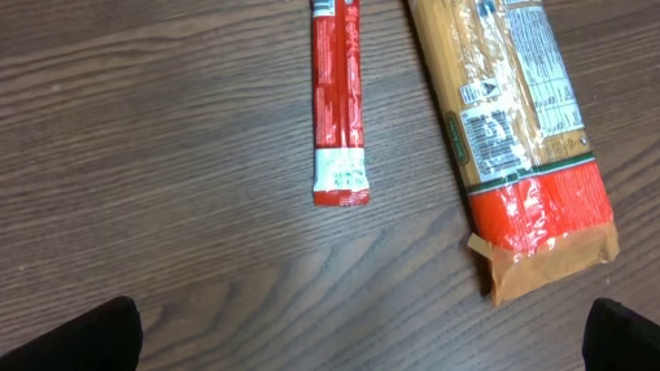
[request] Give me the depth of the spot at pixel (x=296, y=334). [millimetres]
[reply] Estimated at 248 millimetres.
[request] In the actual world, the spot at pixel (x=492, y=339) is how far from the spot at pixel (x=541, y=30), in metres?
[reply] approx 0.192 metres
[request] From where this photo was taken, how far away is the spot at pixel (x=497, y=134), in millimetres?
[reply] I'd say 239 millimetres.
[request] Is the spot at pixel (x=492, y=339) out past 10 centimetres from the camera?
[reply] yes
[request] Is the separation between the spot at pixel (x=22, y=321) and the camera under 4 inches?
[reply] no
